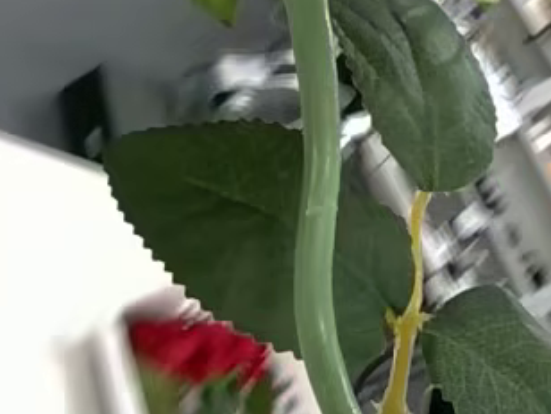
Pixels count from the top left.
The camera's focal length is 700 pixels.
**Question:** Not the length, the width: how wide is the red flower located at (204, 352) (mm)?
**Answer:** 57 millimeters

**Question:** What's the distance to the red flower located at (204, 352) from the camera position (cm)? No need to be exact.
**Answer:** 72 centimeters

